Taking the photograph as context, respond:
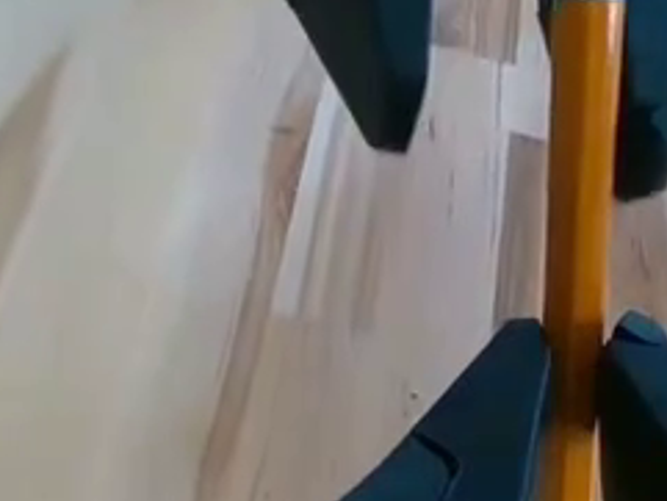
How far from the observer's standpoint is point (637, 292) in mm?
381

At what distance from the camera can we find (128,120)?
379mm

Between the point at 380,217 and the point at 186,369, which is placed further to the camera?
the point at 380,217

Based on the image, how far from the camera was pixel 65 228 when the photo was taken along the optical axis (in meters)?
0.354

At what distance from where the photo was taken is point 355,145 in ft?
1.283

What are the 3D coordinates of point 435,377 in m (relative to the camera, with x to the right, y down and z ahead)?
(0.040, 0.049, 0.349)

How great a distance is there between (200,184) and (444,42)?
5.45 inches

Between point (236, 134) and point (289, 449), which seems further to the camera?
point (236, 134)

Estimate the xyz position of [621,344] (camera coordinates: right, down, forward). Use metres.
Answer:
(0.031, 0.010, 0.093)

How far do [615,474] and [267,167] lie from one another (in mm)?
302

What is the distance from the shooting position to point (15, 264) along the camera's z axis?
34.4 cm

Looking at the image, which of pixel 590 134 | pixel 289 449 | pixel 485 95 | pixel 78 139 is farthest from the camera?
pixel 485 95

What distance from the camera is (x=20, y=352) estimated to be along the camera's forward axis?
13.01 inches

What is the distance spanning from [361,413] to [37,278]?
0.409ft

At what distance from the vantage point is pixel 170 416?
1.076ft

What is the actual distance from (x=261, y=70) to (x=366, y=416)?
0.521 ft

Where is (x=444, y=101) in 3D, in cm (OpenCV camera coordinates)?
(5.2, -6.9, 41.0)

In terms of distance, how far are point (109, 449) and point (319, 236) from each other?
4.34 inches

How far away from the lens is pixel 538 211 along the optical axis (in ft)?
1.285

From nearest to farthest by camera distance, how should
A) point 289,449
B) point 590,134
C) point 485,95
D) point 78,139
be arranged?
1. point 590,134
2. point 289,449
3. point 78,139
4. point 485,95

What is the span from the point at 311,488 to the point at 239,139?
14.5 centimetres

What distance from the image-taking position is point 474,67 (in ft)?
1.385

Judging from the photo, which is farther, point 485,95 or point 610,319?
point 485,95
